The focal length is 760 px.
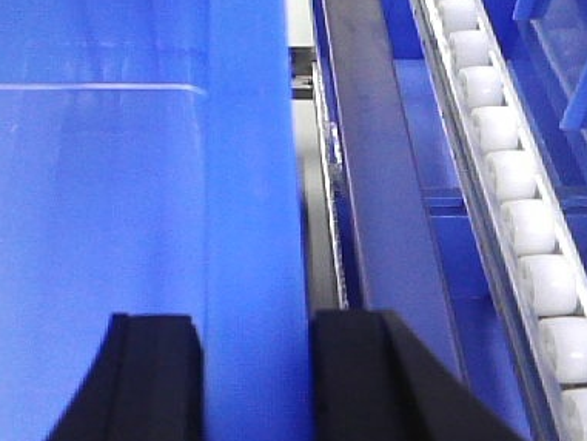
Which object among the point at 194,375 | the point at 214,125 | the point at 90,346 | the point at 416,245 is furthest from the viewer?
the point at 416,245

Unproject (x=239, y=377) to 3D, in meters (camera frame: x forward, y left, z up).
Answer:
(0.110, 0.008, -0.022)

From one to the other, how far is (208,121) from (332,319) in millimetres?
57

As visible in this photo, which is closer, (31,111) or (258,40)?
(258,40)

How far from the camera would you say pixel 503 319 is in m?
0.394

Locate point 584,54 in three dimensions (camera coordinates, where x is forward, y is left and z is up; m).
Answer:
(0.490, -0.185, 0.106)

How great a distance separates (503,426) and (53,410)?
0.691 ft

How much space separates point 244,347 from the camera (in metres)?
0.114

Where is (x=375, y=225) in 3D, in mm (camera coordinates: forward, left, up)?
(345, -37, -2)

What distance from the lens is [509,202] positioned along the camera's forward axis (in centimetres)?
41.8

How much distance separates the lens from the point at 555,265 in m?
0.389

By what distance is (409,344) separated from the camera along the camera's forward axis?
101 millimetres

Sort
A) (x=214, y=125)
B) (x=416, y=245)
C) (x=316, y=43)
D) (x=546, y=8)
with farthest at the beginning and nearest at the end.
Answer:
(x=546, y=8) > (x=316, y=43) > (x=416, y=245) > (x=214, y=125)

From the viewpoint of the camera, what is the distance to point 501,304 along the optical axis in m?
0.398

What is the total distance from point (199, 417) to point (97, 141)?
0.229 m

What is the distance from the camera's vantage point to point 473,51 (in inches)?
19.34

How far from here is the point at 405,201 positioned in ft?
1.161

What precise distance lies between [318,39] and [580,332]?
0.193 metres

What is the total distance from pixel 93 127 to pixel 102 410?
0.789 ft

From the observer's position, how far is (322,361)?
0.327ft

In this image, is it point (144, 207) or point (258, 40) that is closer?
point (258, 40)

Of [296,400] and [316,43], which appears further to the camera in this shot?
[316,43]

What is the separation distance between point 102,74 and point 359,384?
254 millimetres
